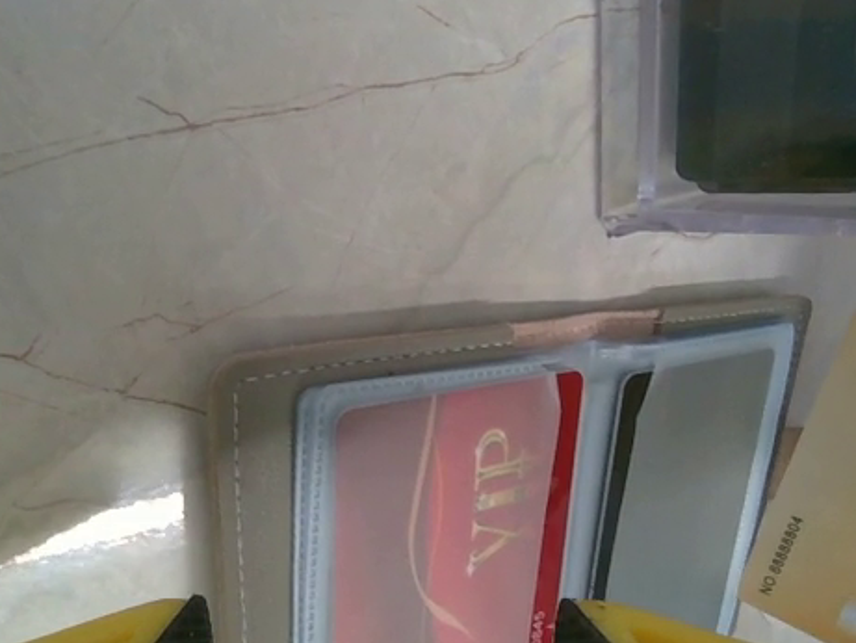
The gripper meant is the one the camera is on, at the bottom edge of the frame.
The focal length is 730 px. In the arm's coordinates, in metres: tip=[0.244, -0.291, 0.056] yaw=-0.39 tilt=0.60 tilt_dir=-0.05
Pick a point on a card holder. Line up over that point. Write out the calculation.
Card holder: pixel (264, 472)
Where the gripper would land: (284, 545)
Offset right in the image: about -0.002 m
Offset up in the image: about 0.013 m
Image right, in the arm's axes = (cos(yaw), sin(yaw)) = (cos(-0.39), sin(-0.39)) = (0.925, -0.380)
Image up, in the arm's axes = (-sin(yaw), cos(yaw)) = (0.380, 0.925)
Move = offset right * image right + offset up * image up = -0.002 * (0.925, -0.380) + 0.013 * (0.380, 0.925) = (0.003, 0.013) m
Goal = tip + move = (0.244, -0.291) + (0.003, 0.013) = (0.247, -0.278) m
Distance to move = sqrt(0.003^2 + 0.013^2) = 0.013 m
Lined up already (within 0.02 m)? 0.013 < 0.02, so yes
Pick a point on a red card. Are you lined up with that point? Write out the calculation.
Red card: pixel (444, 584)
Where the gripper would land: (284, 545)
Offset right in the image: about 0.032 m
Offset up in the image: about -0.017 m
Image right, in the arm's axes = (cos(yaw), sin(yaw)) = (cos(-0.39), sin(-0.39)) = (0.925, -0.380)
Image up, in the arm's axes = (-sin(yaw), cos(yaw)) = (0.380, 0.925)
Move = offset right * image right + offset up * image up = 0.032 * (0.925, -0.380) + (-0.017) * (0.380, 0.925) = (0.023, -0.028) m
Goal = tip + move = (0.244, -0.291) + (0.023, -0.028) = (0.267, -0.319) m
Distance to move = sqrt(0.023^2 + (-0.028)^2) = 0.036 m
Lined up (within 0.02 m)? 0.036 >= 0.02, so no
